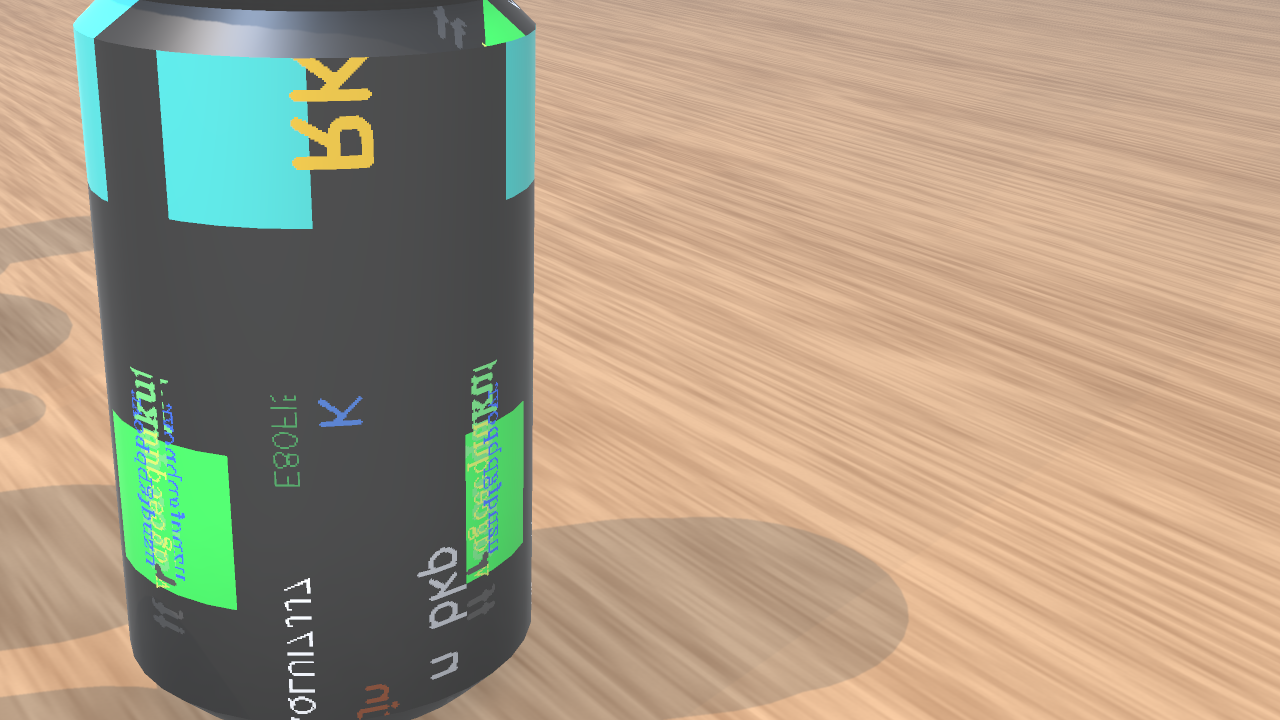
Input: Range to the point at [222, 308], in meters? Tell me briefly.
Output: About 0.202 m.
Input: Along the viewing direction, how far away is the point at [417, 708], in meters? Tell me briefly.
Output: 0.228 m.
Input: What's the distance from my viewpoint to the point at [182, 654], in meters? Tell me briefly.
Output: Roughly 0.224 m.
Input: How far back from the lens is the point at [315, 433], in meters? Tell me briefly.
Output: Roughly 0.207 m from the viewpoint.
